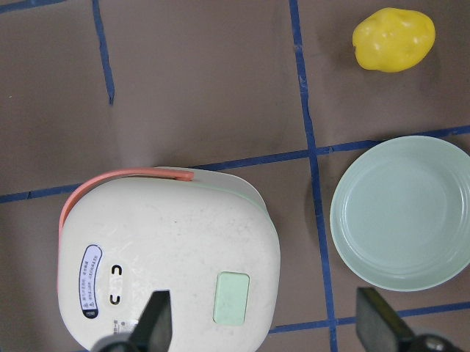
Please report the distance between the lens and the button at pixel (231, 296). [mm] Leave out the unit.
276
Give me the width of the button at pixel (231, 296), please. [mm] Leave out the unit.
26
